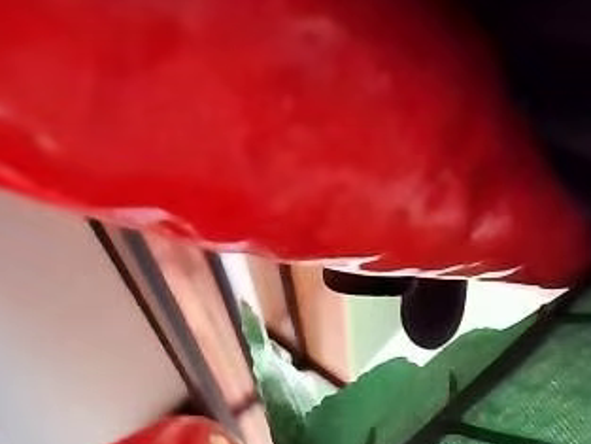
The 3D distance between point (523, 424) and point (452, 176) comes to 4.8 cm.
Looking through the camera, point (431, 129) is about 6.3 cm away.
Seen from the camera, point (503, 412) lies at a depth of 8.7 cm.
